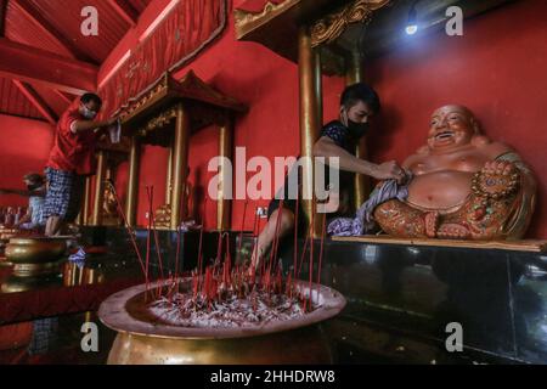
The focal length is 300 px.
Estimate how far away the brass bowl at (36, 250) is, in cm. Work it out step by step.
Opposite edges: (4, 249), (67, 249)
Physical span: about 38.5 cm
Span in the image = 67 - 4 = 63 px
Distance from the camera = focal length * physical span / span in the image = 300 * 38.5 / 63 = 183.3 cm
